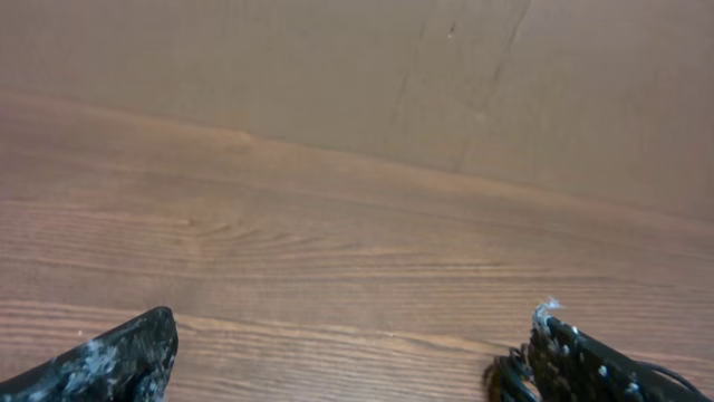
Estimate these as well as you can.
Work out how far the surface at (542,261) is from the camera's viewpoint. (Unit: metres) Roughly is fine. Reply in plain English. In this image, the depth of the surface at (542,261) is roughly 0.48 m.
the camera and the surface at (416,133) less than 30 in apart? yes
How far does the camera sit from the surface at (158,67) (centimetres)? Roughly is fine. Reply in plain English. In this image, the depth of the surface at (158,67) is roughly 54 cm.
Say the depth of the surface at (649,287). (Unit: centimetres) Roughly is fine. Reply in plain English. The surface at (649,287) is at a depth of 49 cm.
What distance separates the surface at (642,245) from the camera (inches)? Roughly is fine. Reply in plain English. From where the picture was taken, the surface at (642,245) is about 24 in away.
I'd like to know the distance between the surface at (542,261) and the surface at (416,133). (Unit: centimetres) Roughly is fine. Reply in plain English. Taking depth into account, the surface at (542,261) and the surface at (416,133) are 29 cm apart.
